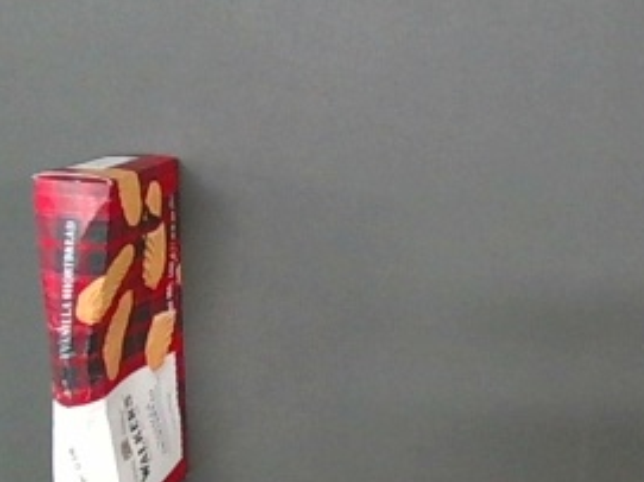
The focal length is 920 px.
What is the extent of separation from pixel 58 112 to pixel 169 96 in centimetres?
6.5

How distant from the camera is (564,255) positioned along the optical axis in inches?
21.15

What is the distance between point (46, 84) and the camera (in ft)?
1.831

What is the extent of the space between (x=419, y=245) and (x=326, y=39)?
130 mm

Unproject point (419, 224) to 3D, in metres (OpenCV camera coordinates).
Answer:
(0.059, -0.010, 0.546)

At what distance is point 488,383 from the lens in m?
0.557

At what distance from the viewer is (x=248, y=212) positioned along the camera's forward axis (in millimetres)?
557

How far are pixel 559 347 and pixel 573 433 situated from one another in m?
0.057

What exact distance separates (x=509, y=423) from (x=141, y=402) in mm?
219

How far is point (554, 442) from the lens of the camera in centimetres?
55.9

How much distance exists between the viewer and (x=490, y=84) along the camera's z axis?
0.526 meters

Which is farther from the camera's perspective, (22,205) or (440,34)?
(22,205)

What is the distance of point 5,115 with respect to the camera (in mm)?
564

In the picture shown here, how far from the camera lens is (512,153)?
0.532 metres

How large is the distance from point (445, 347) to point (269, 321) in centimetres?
10.8

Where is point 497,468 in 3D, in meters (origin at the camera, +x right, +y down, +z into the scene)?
(0.111, 0.144, 0.566)

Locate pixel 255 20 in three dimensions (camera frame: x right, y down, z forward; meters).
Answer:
(-0.035, -0.124, 0.537)

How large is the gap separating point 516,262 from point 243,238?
163 mm

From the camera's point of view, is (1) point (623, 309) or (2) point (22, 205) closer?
(1) point (623, 309)

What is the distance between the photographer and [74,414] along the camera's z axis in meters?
0.492

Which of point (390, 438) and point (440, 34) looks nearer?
point (440, 34)
